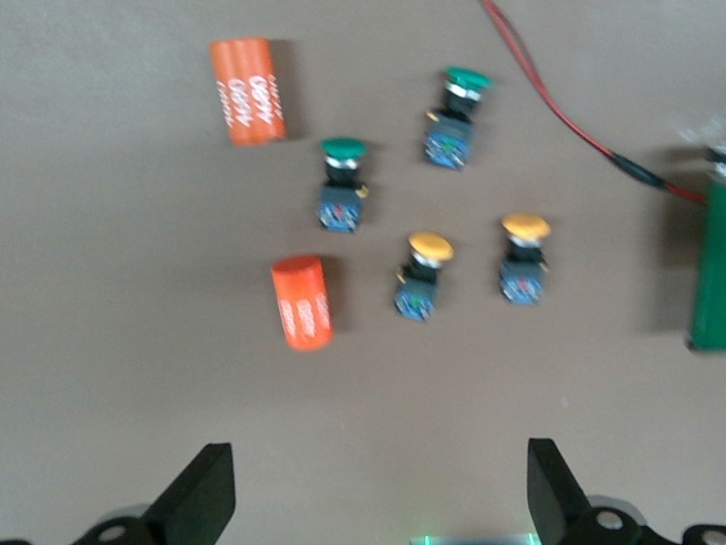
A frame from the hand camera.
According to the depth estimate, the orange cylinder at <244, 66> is 38.7 cm from the camera.
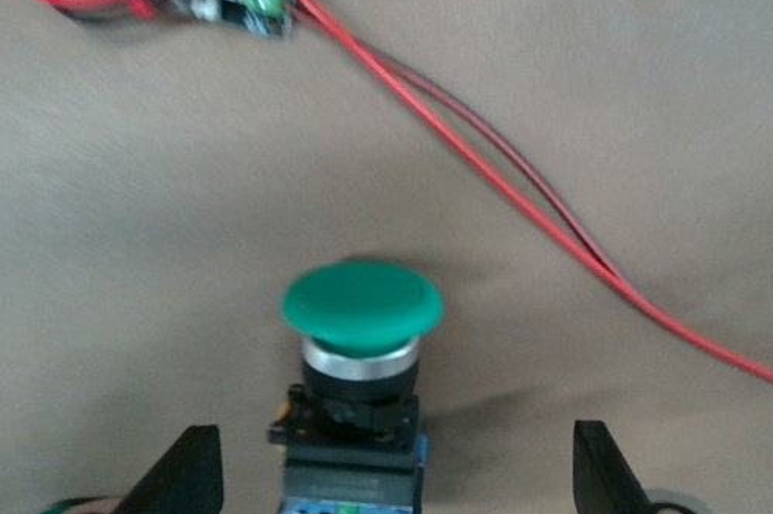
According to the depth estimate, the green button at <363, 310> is 14.5 cm from the camera.
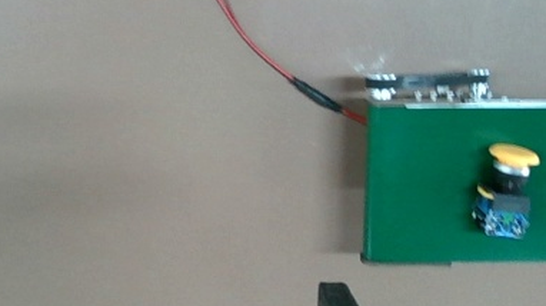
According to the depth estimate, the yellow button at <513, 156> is 48.4 cm from the camera.
